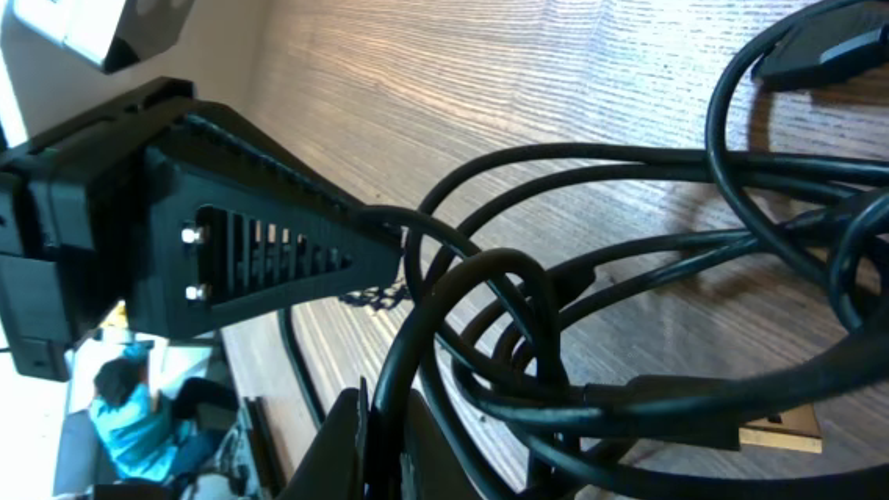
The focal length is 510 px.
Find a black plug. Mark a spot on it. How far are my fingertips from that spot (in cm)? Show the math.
Where the fingertips would meet: at (382, 412), depth ≈ 9.5 cm
Black plug: at (835, 46), depth ≈ 13.2 cm
Forward = object depth - fingertip depth = 13.2 - 9.5 = 3.7 cm
Right of the fingertips ≈ 11.9 cm
Down from the fingertips ≈ -8.2 cm
Straight-line distance = sqrt(forward^2 + right^2 + down^2) = sqrt(3.7^2 + 11.9^2 + (-8.2)^2) = 14.9 cm
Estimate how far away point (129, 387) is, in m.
2.174
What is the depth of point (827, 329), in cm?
13.7
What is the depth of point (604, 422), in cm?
9.2
